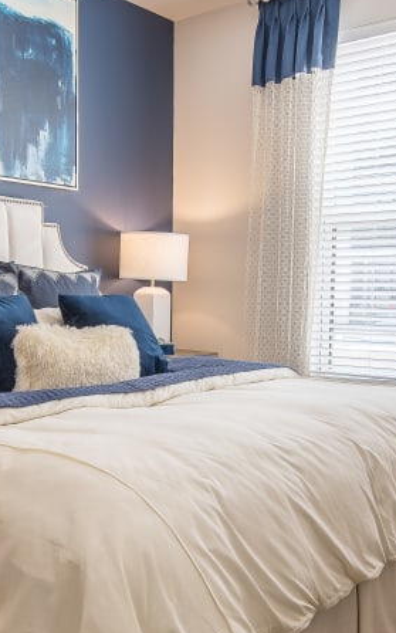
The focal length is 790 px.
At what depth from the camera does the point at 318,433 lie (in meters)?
2.05

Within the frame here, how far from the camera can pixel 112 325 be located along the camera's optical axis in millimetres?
2830

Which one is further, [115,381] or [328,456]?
[115,381]

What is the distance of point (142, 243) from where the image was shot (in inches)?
168

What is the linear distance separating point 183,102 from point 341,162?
3.82 ft

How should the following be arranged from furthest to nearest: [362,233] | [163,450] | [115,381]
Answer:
1. [362,233]
2. [115,381]
3. [163,450]

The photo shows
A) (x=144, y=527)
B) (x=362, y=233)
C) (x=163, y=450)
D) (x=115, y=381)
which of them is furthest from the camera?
(x=362, y=233)

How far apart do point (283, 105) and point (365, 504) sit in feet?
9.56

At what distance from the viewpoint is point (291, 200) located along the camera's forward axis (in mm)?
4366

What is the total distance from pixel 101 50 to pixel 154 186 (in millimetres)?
829

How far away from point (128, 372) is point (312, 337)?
1950mm

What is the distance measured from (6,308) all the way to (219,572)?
1.47 meters

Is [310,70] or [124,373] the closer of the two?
[124,373]

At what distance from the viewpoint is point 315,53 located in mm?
4288

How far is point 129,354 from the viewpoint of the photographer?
8.75ft

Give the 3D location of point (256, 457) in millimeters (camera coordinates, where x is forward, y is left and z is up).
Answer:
(1779, -132, -321)

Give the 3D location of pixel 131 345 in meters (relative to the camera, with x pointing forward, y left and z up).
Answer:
(2.70, 0.23, -0.10)

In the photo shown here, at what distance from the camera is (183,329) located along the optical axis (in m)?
5.02

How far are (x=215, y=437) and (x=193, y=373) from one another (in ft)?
3.08

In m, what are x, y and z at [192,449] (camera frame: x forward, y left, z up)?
(1.71, 0.01, -0.29)

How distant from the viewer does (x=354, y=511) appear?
192 cm

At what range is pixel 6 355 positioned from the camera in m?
2.45

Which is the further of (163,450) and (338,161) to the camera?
(338,161)
